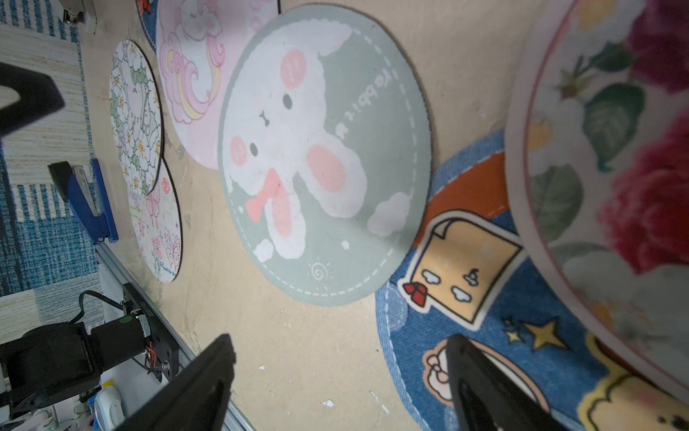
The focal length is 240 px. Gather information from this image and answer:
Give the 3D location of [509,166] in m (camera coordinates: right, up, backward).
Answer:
(0.070, 0.018, -0.100)

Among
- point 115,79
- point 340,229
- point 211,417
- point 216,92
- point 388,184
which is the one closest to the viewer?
point 211,417

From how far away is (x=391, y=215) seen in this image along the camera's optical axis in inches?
5.20

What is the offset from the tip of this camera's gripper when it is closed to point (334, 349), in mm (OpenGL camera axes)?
(-4, -39, -77)

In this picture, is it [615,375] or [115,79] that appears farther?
[115,79]

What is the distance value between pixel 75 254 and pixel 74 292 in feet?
0.30

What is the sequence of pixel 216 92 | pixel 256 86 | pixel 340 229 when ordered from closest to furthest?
1. pixel 340 229
2. pixel 256 86
3. pixel 216 92

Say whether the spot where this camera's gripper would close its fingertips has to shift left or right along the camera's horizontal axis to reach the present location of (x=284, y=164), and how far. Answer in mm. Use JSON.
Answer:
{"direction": "left", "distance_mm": 40}

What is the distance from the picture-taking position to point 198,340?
307mm

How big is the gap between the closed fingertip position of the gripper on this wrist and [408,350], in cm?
6.2

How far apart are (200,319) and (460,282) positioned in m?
0.30

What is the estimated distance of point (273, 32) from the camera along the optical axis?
162mm

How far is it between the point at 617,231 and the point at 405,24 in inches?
4.56

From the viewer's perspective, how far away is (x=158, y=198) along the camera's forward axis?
31.0cm

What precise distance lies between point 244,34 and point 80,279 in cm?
73.2

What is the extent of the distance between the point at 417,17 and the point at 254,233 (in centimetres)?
17.6

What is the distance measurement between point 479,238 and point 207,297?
0.28 meters

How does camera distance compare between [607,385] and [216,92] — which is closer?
[607,385]

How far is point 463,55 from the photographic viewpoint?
0.10 meters

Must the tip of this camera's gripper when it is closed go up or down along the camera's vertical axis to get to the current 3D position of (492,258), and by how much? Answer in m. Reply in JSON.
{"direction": "up", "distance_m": 0.032}

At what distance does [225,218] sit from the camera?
23.1cm

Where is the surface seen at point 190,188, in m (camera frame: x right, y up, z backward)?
(-0.163, 0.026, -0.262)

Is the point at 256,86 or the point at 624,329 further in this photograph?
the point at 256,86

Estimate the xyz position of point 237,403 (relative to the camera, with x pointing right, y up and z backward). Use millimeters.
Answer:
(-116, -199, -273)

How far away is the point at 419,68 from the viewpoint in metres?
0.11

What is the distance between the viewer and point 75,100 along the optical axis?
484mm

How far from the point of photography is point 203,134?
0.23 metres
